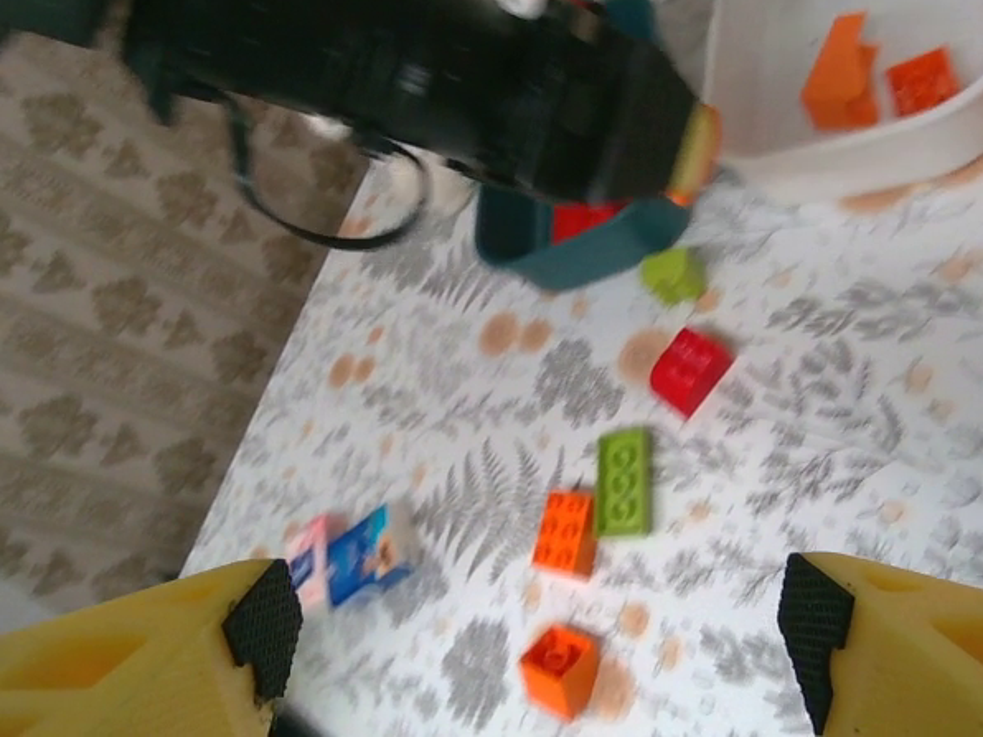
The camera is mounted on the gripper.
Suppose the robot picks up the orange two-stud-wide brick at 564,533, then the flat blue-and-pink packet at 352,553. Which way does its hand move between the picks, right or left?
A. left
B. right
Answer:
A. left
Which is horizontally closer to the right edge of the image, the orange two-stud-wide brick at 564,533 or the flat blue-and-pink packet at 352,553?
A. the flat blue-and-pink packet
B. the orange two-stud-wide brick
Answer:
B. the orange two-stud-wide brick
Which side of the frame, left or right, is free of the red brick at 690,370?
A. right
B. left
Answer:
B. left
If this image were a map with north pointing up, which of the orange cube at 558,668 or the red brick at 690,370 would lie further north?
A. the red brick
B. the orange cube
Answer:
A. the red brick
